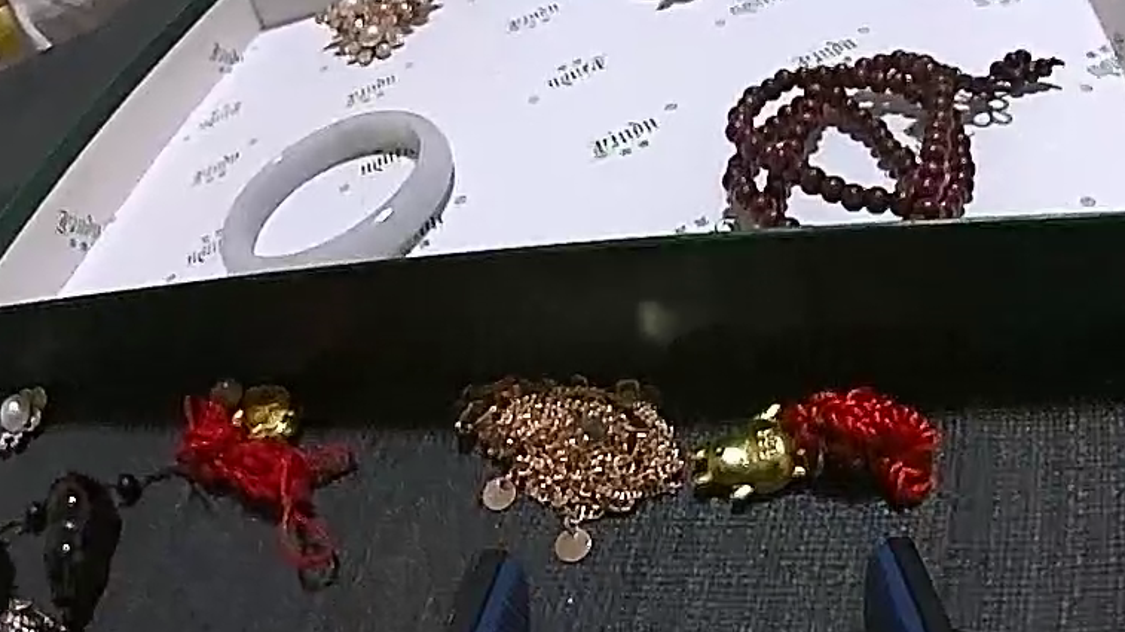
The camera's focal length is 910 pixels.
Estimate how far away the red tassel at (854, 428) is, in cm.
15.2
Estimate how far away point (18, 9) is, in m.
0.703
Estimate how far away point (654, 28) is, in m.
0.266
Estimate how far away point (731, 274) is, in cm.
14.8
